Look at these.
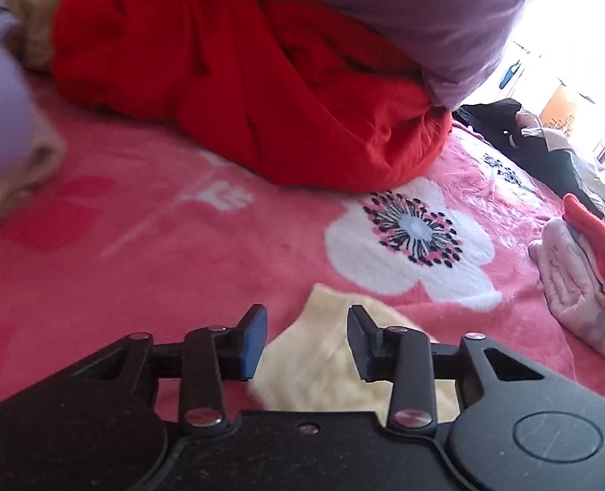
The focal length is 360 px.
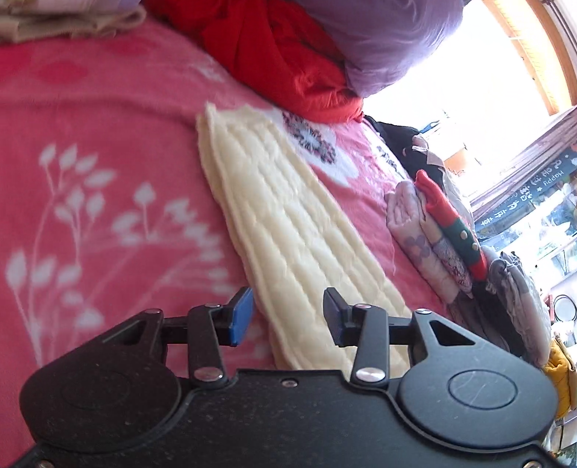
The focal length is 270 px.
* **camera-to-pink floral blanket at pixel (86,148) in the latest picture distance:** 143 mm
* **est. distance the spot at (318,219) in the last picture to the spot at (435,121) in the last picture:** 3365 mm
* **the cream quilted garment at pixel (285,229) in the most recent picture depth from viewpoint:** 211 mm
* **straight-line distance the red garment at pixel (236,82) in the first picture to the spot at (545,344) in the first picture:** 356 mm
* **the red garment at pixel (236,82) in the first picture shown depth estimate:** 251 mm
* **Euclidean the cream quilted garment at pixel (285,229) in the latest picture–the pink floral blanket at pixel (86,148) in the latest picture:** 161 mm
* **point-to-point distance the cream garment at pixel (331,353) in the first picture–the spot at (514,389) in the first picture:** 121 mm
